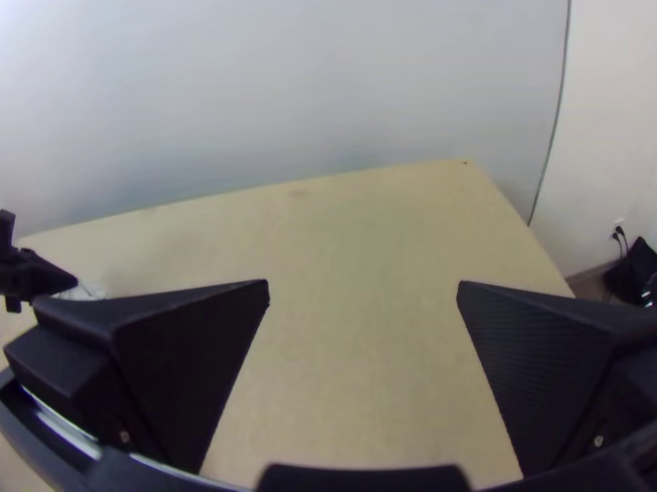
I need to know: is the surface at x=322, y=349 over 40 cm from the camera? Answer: no
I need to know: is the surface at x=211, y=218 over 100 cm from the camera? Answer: no
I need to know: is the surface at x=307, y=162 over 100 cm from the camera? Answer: no
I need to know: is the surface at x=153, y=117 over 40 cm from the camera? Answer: yes
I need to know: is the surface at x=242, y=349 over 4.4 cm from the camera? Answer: yes
